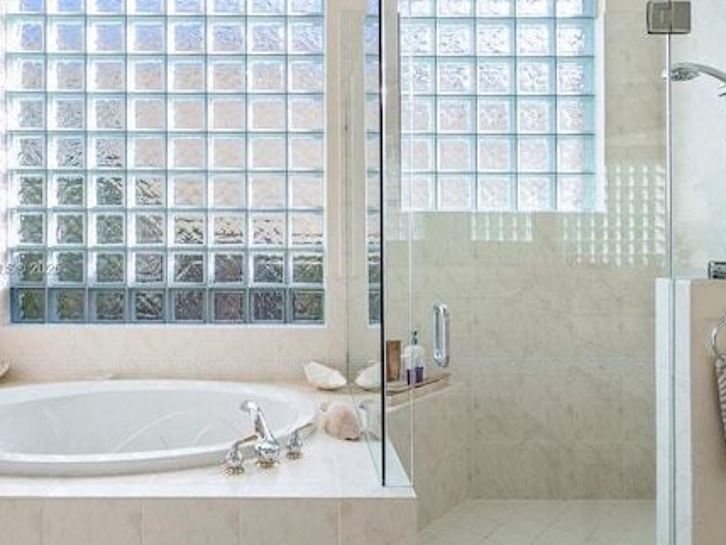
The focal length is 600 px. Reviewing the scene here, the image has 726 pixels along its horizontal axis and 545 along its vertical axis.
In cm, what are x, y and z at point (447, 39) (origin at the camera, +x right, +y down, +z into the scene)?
(27, -73, 187)

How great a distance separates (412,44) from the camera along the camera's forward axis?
1.79 meters

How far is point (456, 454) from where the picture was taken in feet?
6.09

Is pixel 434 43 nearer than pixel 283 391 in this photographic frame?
Yes

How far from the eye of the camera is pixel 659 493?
69.5 inches

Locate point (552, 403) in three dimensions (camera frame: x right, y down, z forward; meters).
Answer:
(0.60, 0.42, 1.88)

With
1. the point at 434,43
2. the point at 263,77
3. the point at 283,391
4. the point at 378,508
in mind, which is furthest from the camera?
the point at 263,77

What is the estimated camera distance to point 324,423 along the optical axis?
2.11 m

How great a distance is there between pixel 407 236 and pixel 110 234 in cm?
187

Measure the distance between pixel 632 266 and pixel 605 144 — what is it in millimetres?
384

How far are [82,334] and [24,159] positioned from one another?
914 mm

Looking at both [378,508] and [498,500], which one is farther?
[498,500]

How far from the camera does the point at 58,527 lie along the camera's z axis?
5.11 feet

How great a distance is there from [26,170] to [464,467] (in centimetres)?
253

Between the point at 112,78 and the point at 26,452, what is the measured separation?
1.77m

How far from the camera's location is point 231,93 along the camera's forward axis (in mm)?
3015

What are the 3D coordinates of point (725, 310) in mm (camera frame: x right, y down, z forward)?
(1038, 109, 1671)

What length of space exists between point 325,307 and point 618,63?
1.70 metres

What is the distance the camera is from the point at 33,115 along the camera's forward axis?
302cm

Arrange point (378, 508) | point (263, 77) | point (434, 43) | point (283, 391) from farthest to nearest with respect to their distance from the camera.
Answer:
point (263, 77)
point (283, 391)
point (434, 43)
point (378, 508)

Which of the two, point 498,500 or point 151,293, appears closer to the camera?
point 498,500

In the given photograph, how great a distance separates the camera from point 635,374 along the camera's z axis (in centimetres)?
182

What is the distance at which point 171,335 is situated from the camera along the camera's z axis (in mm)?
2922
